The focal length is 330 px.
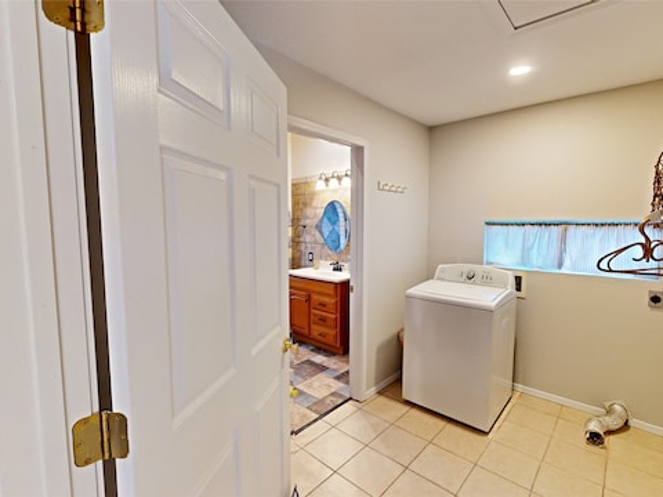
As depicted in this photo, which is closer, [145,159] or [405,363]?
[145,159]

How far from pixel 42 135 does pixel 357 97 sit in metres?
2.16

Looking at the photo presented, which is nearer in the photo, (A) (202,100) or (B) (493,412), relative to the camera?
(A) (202,100)

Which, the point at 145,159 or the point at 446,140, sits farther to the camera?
the point at 446,140

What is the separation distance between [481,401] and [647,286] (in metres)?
1.33

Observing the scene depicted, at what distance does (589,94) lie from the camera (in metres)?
2.23

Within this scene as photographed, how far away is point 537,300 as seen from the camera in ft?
8.24

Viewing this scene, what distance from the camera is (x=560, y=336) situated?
2424 millimetres

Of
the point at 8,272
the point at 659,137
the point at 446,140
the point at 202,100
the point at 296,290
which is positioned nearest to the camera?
the point at 8,272

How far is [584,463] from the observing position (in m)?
1.88

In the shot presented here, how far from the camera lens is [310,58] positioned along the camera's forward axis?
190cm

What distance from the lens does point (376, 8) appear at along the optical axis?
144 cm

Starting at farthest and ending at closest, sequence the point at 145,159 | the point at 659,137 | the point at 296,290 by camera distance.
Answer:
the point at 296,290 → the point at 659,137 → the point at 145,159

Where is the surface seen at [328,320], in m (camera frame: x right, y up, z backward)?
(-0.02, -0.76, -3.48)

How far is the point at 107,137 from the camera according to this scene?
58 cm

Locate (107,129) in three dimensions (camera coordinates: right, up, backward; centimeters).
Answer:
(-37, 20, -58)

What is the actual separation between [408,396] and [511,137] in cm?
220

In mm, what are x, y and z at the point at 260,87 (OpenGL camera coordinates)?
(-228, 528, -1112)

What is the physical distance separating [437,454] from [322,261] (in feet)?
8.20

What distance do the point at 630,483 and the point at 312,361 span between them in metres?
2.46

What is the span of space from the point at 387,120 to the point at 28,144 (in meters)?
2.48

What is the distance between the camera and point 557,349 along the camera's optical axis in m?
2.44

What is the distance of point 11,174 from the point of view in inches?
19.9
